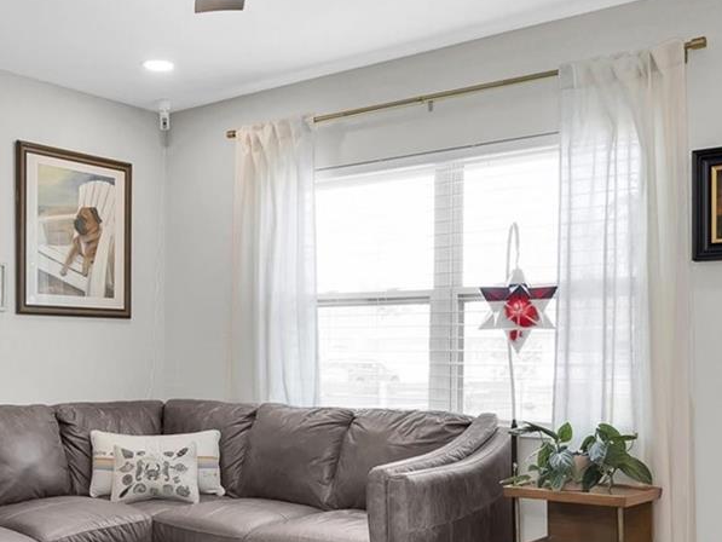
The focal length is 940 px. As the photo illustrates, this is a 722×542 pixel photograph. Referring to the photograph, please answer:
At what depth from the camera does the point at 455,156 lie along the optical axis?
4.40 metres

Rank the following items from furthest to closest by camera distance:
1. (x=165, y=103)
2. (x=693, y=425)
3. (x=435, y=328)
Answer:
1. (x=165, y=103)
2. (x=435, y=328)
3. (x=693, y=425)

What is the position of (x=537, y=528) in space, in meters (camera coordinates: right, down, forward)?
(0.74, 1.10, 3.97)

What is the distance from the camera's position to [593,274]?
3848 millimetres

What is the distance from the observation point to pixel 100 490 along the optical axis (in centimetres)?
423

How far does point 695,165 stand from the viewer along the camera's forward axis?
3.67 m

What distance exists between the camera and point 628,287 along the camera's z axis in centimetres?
377

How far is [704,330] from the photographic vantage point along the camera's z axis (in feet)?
11.9

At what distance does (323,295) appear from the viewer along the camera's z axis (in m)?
4.80

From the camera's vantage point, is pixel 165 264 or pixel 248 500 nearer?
pixel 248 500

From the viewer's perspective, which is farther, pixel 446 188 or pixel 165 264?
pixel 165 264

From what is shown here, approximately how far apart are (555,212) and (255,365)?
1718 millimetres

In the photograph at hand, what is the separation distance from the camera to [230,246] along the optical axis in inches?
200

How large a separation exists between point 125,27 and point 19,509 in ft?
6.97

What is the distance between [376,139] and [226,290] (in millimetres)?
1166

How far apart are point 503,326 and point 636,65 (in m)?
1.14

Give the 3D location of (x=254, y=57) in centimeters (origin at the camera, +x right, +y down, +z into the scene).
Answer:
(-52, -99, 459)

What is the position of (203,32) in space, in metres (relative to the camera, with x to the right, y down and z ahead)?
(-0.70, -1.03, 4.22)

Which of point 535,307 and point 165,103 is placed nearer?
point 535,307

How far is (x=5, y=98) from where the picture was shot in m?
4.63

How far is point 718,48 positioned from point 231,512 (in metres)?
2.63

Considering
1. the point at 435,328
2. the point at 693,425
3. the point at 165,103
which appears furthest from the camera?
the point at 165,103

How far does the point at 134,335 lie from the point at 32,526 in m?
1.77
